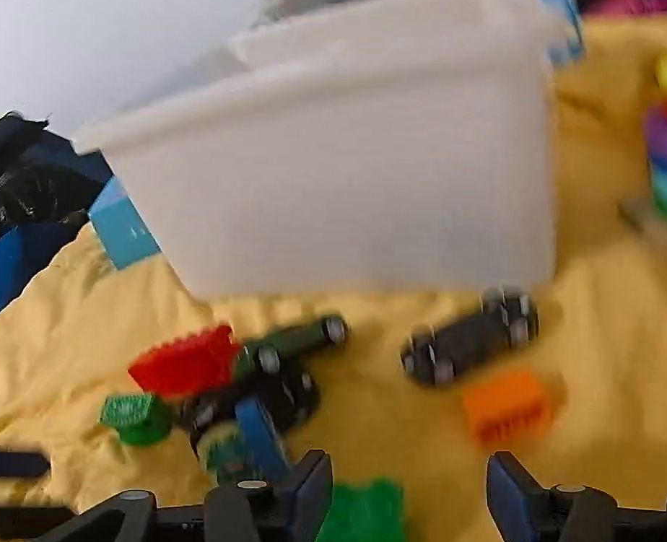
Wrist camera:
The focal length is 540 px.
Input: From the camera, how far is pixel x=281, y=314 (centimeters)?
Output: 31.6 cm.
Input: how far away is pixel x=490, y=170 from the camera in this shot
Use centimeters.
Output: 22.5 cm.
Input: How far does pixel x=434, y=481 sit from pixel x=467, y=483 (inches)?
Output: 0.5 in.
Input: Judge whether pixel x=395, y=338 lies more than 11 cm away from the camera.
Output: Yes.
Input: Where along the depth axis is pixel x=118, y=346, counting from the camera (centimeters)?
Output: 34.7 cm.
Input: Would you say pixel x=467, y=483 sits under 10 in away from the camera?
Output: Yes.
